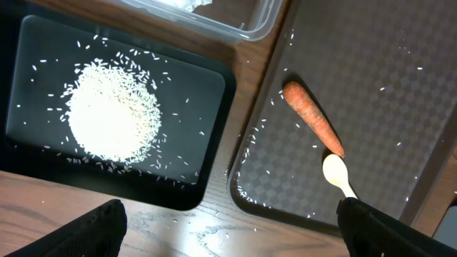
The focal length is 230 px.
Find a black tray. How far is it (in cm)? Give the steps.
Location: (41, 33)
Edge pixels: (85, 188), (121, 31)
Size in pixels = sqrt((121 - 85)^2 + (188 - 31)^2) = 161 px
Physical size ≈ 19.7 cm
Depth = focal length * physical size / size in pixels = 230 * 19.7 / 161 = 28.1 cm
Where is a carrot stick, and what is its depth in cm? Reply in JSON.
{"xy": [297, 97], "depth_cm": 29.3}
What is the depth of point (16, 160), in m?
0.280
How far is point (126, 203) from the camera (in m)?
0.323
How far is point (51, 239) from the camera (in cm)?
6.2
